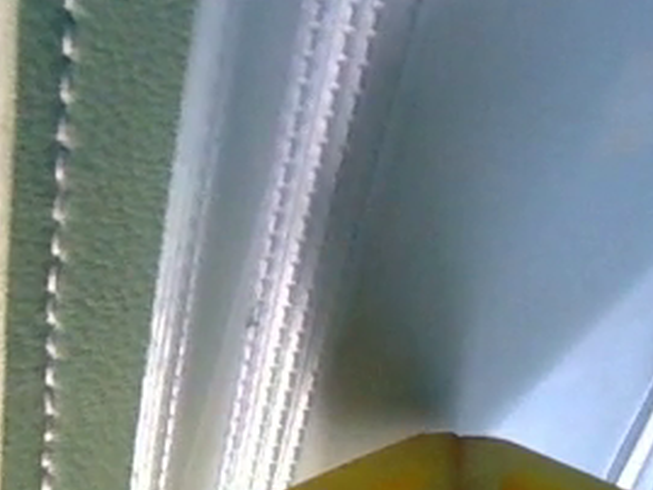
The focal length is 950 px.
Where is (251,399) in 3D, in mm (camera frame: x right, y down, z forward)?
(-6, 13, 85)

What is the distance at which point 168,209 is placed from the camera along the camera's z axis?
0.238 feet

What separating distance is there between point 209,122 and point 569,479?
42mm

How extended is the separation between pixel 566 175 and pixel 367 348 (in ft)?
0.08

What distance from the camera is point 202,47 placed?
2.60 inches

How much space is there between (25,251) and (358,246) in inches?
1.00

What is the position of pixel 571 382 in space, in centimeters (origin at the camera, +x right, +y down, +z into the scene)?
(2.8, 1.6, 10.7)

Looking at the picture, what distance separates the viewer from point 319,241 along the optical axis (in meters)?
0.08

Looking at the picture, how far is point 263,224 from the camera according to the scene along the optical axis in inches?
2.99

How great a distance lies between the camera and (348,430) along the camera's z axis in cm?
9.1

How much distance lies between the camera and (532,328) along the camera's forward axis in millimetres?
97

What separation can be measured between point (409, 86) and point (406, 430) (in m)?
0.04

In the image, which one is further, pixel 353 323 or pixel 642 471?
pixel 642 471

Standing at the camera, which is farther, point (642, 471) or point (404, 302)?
point (642, 471)

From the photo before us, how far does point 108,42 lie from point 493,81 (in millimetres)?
30

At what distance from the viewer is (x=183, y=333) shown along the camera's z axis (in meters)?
0.08

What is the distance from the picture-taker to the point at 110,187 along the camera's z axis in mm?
70

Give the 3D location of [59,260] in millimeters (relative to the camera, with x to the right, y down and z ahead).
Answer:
(-19, 1, 71)

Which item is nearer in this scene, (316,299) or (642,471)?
(316,299)

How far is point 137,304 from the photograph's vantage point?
7.6cm
